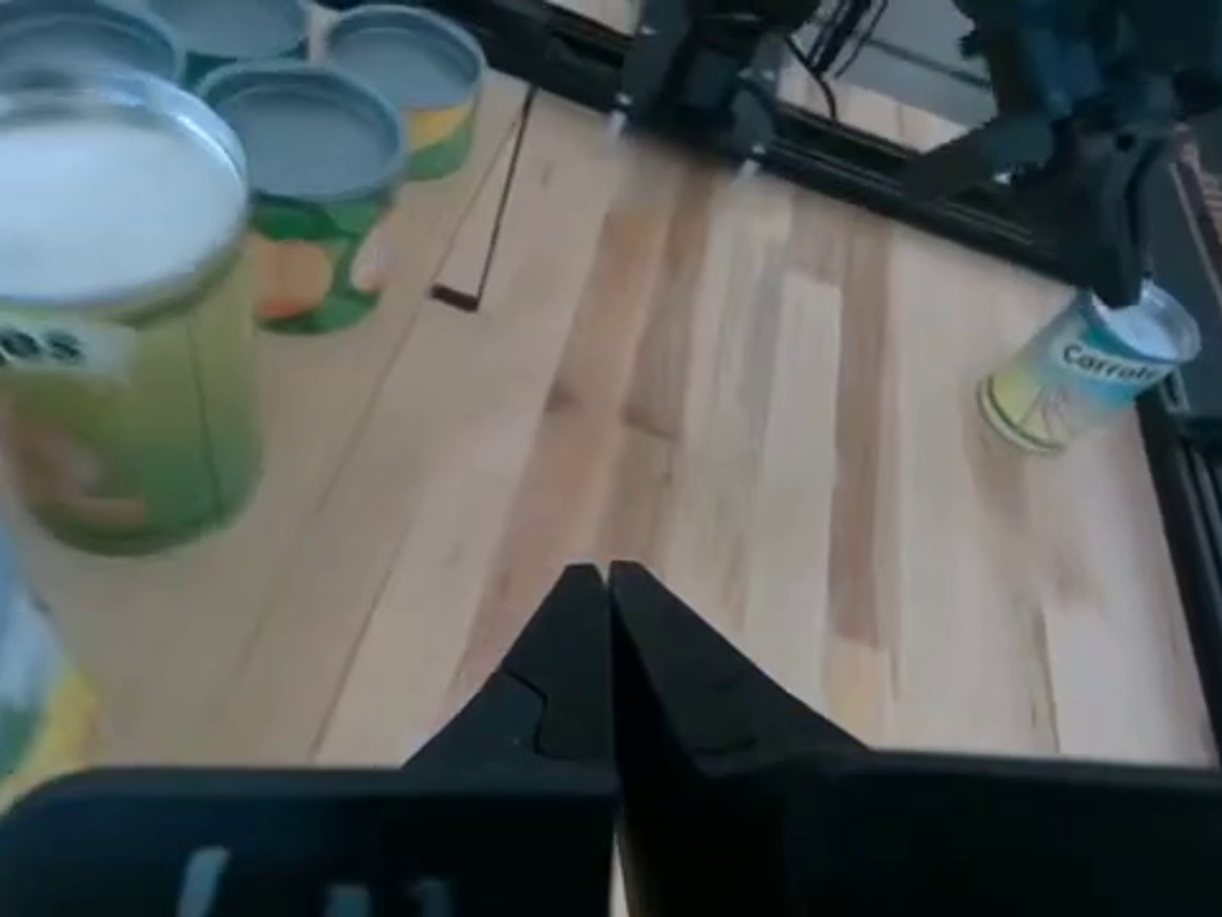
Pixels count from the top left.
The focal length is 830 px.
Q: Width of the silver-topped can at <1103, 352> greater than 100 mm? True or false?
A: false
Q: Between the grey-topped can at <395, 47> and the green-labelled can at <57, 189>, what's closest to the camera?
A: the green-labelled can
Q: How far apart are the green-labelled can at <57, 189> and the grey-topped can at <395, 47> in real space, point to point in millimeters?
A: approximately 202 mm
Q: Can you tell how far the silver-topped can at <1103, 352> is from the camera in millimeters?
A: approximately 473 mm
